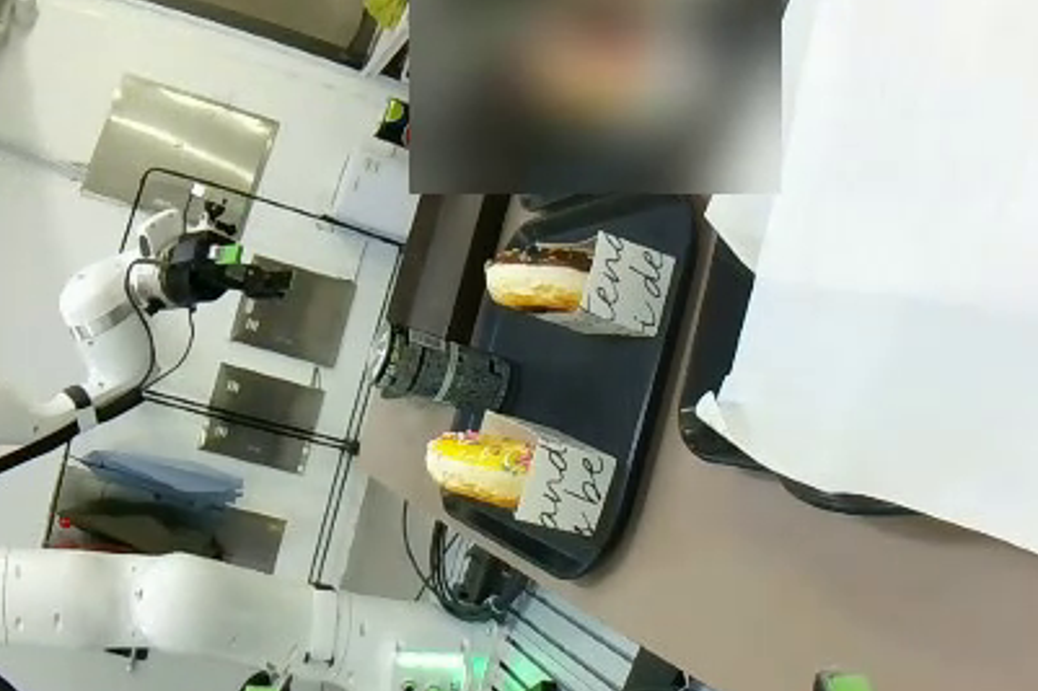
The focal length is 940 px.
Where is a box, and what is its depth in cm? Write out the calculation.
Position in the image: (568, 485)
Endpoints: (525, 521), (553, 433)
Apparent size = √((553 - 525)² + (521 - 433)²) = 92 px
Physical size ≈ 5.7 cm
Distance = focal length · physical size / apparent size = 940 · 5.7 / 92 = 58.2 cm
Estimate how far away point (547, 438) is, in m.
0.57
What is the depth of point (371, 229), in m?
3.97
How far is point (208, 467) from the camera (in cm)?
391.3
